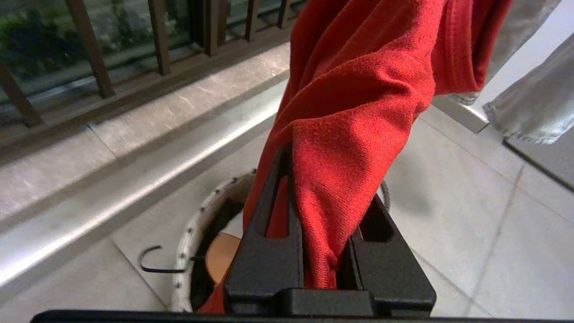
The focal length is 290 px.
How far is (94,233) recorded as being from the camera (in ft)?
2.220

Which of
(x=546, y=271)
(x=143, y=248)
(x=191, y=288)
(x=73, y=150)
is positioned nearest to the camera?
(x=191, y=288)

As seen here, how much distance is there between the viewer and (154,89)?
2.115 feet

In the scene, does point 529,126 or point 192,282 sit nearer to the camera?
point 192,282

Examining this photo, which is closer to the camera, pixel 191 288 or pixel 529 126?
pixel 191 288

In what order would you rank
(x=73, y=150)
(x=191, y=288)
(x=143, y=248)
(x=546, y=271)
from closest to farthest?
(x=191, y=288) < (x=73, y=150) < (x=143, y=248) < (x=546, y=271)

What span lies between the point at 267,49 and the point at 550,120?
69.3 cm

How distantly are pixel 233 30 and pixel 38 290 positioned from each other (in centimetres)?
76.2

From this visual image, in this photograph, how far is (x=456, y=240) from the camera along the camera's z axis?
100.1 centimetres

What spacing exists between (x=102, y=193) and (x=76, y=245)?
0.154 meters

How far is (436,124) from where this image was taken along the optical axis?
51.86 inches

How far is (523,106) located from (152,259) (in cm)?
92.1

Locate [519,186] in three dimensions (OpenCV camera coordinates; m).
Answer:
(0.988, 0.095, 1.226)

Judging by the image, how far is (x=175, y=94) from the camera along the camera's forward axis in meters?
0.696

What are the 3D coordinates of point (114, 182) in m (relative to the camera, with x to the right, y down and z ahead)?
(-0.372, 0.040, 0.625)

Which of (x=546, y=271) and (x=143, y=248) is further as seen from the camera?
(x=546, y=271)

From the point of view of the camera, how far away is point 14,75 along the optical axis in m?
0.493

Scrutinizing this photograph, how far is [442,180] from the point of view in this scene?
1139 mm

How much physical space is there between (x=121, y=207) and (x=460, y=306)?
3.267ft

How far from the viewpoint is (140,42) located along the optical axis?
0.629m

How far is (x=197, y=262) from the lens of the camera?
476 mm

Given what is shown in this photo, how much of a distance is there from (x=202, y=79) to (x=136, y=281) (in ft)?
1.711

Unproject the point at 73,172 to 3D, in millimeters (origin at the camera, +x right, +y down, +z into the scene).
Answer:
(-406, 15, 552)
